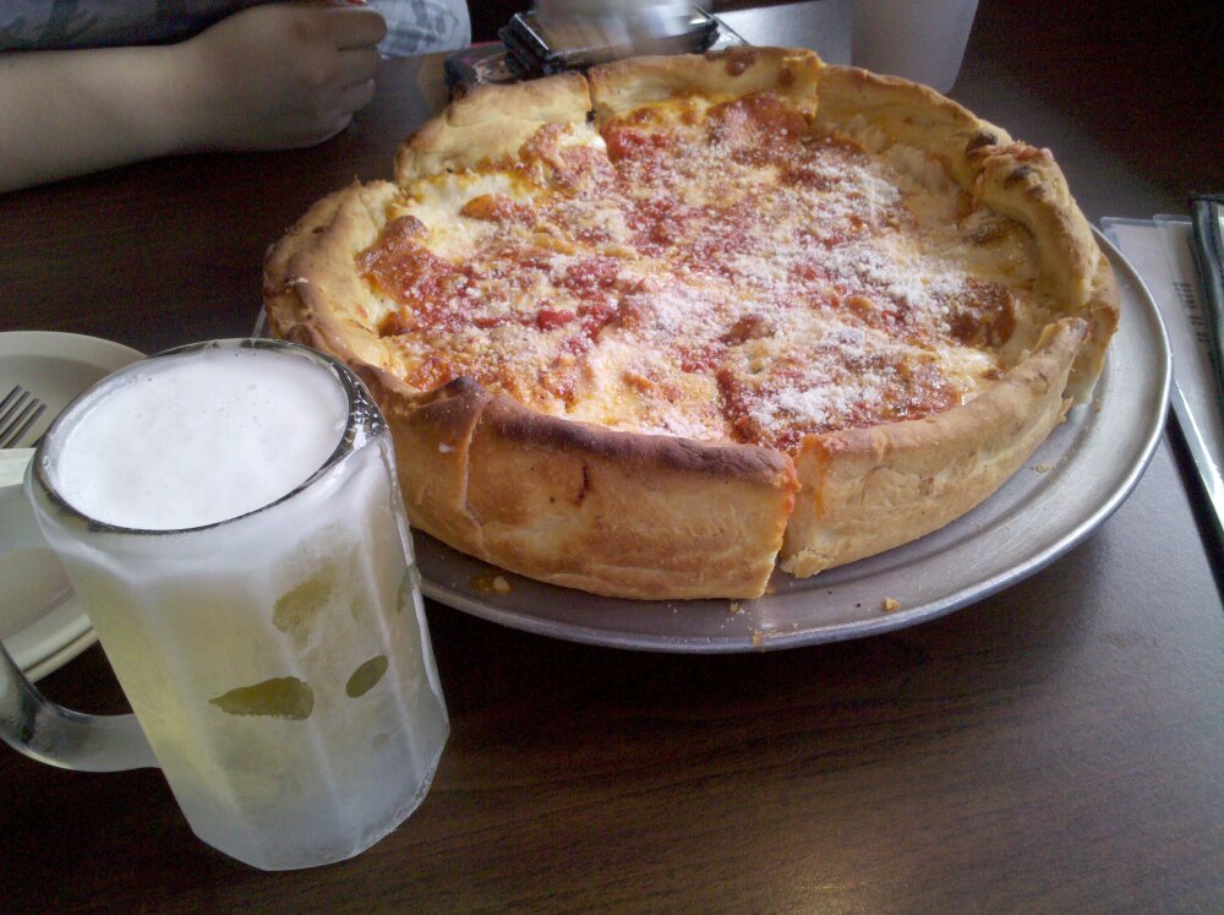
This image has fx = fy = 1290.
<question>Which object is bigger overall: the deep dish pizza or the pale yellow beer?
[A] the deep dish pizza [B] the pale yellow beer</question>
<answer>A</answer>
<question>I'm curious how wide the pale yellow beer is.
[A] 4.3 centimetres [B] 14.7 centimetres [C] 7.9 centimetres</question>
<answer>C</answer>
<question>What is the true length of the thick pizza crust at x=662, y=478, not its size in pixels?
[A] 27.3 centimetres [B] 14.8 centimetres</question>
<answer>A</answer>
